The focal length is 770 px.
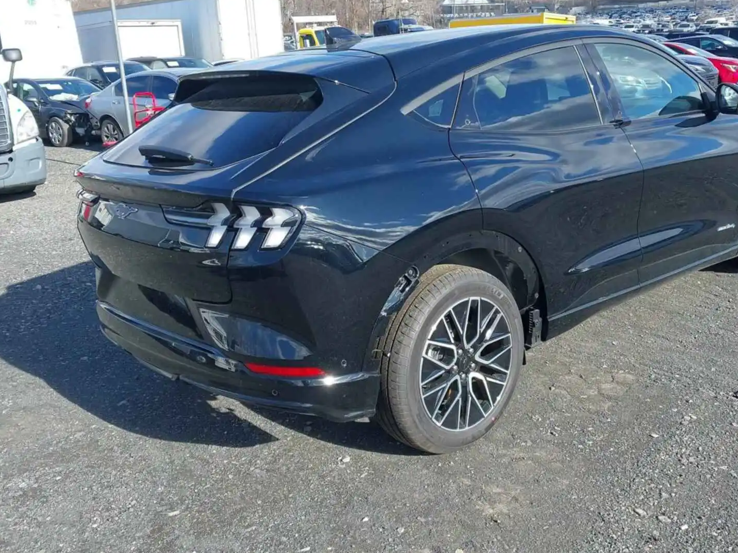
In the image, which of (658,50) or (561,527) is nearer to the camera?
(561,527)

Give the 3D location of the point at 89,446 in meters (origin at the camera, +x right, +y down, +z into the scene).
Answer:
(-1.30, 0.79, 3.71)

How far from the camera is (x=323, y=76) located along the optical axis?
10.7 feet

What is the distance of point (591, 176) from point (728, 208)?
4.79 feet

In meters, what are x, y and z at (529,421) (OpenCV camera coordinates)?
(0.77, 0.69, 3.67)

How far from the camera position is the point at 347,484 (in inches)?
129

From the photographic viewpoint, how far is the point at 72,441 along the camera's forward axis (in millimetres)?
3768

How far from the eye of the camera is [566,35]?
391 cm

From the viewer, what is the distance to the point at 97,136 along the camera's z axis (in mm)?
15877

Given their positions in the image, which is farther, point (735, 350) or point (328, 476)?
point (735, 350)

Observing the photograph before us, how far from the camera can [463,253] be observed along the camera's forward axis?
11.0ft

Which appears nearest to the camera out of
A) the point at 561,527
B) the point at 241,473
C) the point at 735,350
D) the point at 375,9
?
the point at 561,527

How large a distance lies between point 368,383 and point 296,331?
0.39 metres

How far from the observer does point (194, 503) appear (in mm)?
3217

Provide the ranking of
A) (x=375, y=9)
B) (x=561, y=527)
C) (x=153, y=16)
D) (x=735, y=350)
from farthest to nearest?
1. (x=375, y=9)
2. (x=153, y=16)
3. (x=735, y=350)
4. (x=561, y=527)

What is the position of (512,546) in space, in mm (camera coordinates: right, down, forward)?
(525, 984, 2796)

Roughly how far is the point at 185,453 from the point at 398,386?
3.70ft

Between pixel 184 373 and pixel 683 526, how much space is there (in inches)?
81.3

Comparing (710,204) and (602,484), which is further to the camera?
(710,204)

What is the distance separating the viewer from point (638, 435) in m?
3.45

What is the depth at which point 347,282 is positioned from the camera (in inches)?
115

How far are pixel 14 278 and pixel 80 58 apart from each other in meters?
19.3

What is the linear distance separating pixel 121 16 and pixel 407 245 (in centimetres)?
3148
